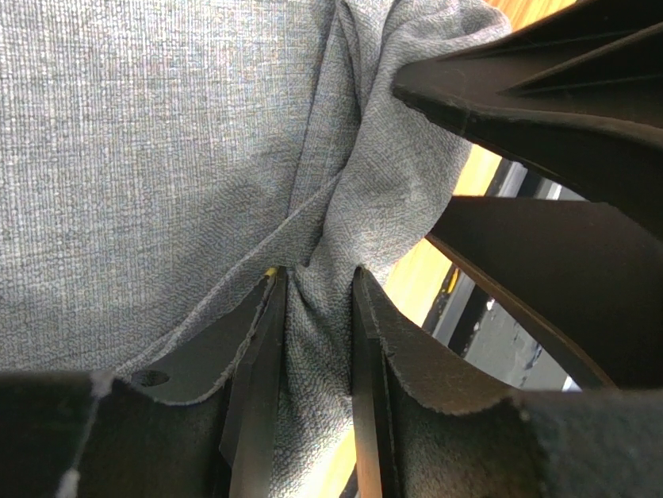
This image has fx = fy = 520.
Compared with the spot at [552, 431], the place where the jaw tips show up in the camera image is higher.
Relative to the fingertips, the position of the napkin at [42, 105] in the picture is higher.
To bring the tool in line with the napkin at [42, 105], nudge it left.
